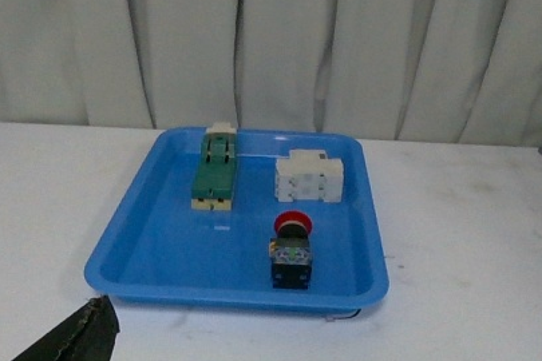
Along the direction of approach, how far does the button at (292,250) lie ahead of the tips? 31.1 cm
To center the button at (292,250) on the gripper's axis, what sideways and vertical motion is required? 0.7 cm to the right; 21.6 cm down
